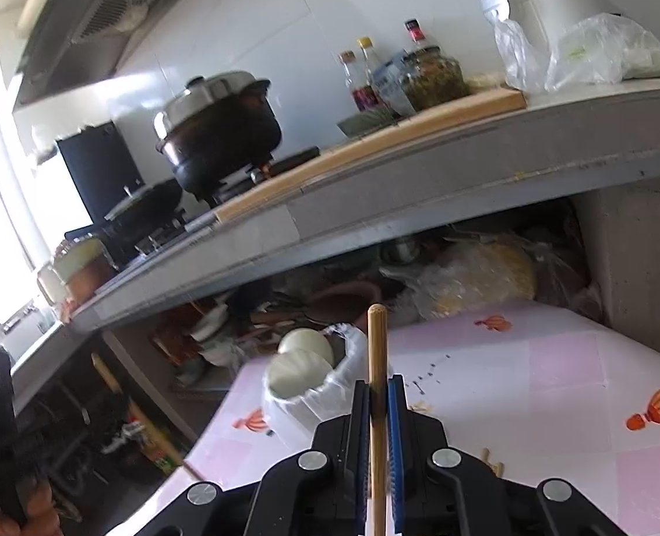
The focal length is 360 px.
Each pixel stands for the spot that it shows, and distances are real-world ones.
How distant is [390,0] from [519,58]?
1.784 ft

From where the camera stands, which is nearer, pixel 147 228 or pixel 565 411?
pixel 565 411

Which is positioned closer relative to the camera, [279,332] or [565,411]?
[565,411]

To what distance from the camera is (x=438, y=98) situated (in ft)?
2.010

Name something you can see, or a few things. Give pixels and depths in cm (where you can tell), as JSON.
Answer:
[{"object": "table", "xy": [583, 385], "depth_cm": 32.2}, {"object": "bag-lined utensil holder", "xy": [316, 385]}]

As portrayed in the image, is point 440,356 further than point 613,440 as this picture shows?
Yes

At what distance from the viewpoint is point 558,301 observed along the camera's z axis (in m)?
0.534

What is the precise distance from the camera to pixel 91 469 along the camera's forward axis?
123.2 cm

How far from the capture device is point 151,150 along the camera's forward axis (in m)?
1.284

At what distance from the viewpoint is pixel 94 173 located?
1.167 meters

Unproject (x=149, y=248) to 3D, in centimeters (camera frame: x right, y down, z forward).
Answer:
(-46.9, -5.9, 84.5)

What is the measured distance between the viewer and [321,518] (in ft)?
0.201

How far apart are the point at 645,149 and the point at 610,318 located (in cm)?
27.3

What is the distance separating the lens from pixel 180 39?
3.268ft

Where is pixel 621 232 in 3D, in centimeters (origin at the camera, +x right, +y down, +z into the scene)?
(36.2, -5.5, 33.9)

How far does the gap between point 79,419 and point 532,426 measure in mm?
431

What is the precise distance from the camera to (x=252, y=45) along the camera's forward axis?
92.6 centimetres

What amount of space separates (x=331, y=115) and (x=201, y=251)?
0.588 meters
